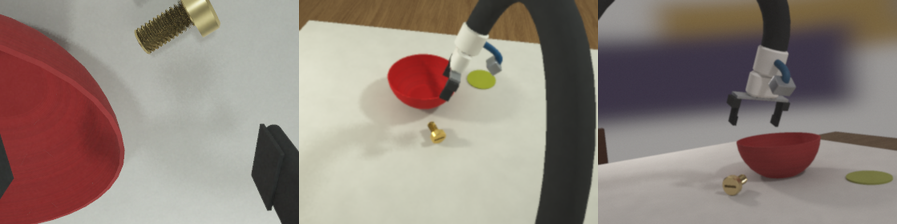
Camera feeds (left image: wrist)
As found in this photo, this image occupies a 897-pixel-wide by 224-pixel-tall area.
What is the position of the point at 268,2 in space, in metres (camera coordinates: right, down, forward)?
(0.089, -0.082, 0.218)

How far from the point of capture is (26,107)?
25.4 centimetres

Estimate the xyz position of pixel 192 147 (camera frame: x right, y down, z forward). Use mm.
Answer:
(51, 43, 344)

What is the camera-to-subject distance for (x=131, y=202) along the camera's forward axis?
1.389 ft

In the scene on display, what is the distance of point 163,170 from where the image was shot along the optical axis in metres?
0.373

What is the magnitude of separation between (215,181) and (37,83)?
0.287m

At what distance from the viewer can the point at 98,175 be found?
0.236m

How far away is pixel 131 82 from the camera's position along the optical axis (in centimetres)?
25.6

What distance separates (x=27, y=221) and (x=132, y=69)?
0.157m

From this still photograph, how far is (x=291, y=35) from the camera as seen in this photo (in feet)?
0.801

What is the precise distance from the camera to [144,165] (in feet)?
1.174

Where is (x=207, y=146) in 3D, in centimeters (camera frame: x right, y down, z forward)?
(6.9, 4.2, 34.8)

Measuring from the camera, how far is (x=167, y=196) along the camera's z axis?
42.8 cm

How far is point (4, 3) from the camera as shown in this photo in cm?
19.2

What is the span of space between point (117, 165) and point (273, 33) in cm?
16.5
